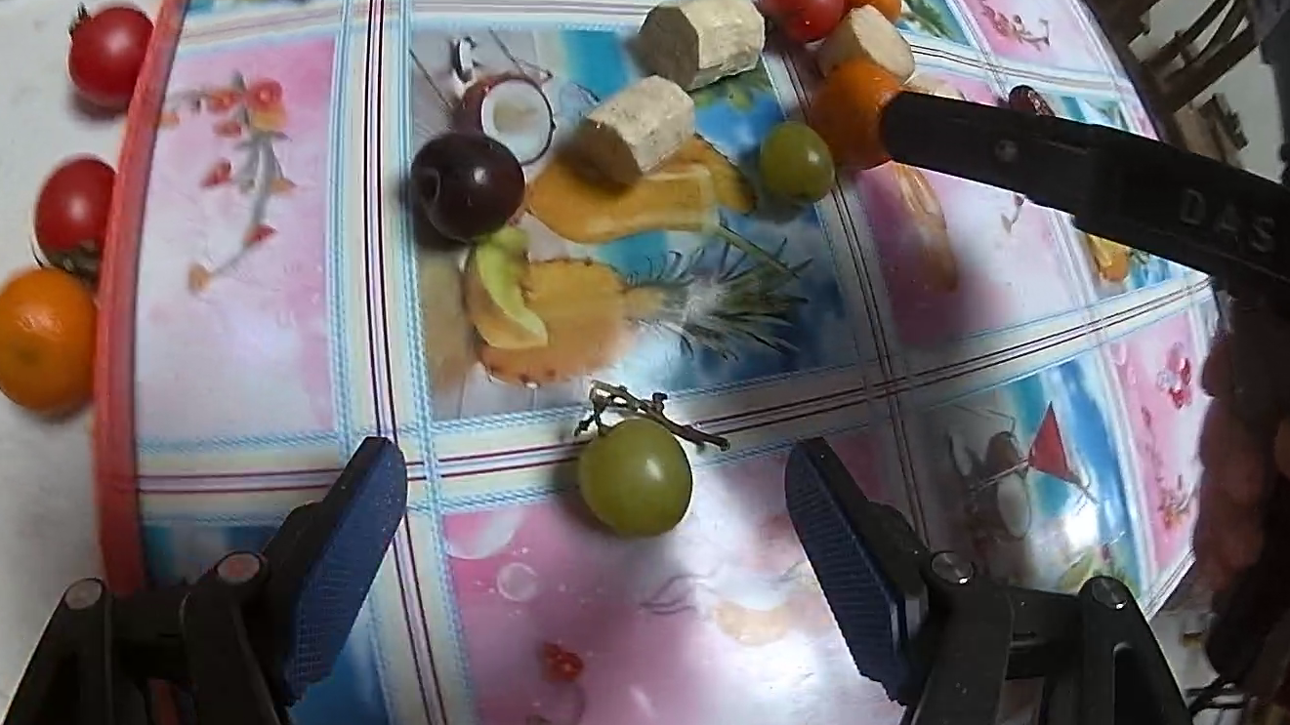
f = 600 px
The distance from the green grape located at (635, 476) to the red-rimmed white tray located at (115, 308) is 124 mm.
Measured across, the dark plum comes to 29 mm.
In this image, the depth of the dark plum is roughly 136 mm.
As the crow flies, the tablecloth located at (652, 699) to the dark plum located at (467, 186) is 134 mm.
